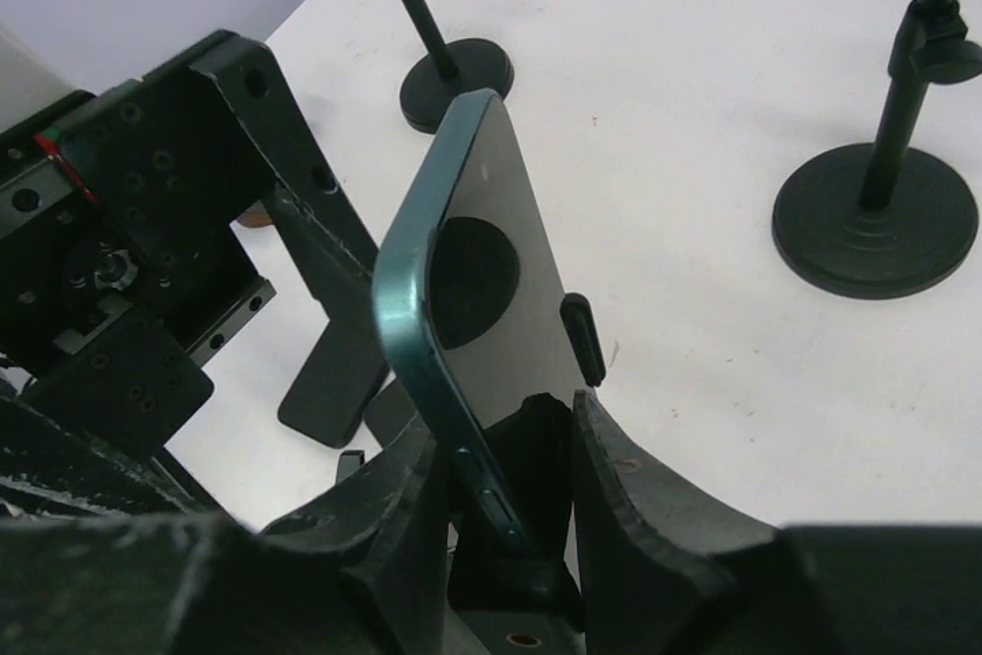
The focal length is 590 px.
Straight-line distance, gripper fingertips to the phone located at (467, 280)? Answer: My estimate: 55 millimeters.
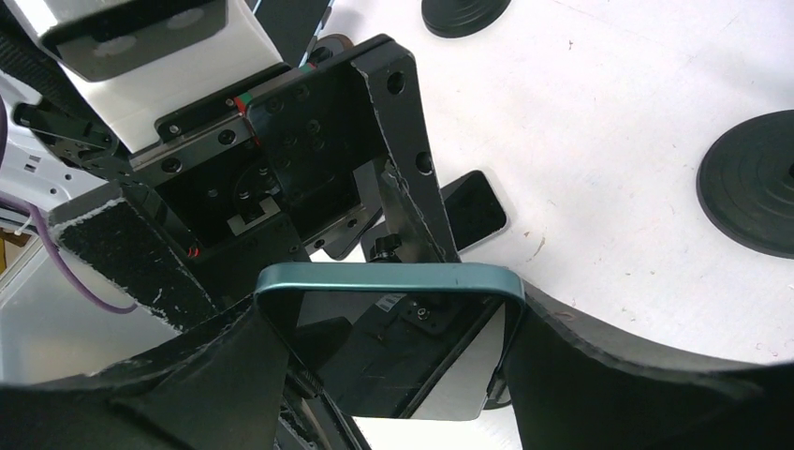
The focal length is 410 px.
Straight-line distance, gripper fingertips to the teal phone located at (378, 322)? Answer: My estimate: 38 millimeters.
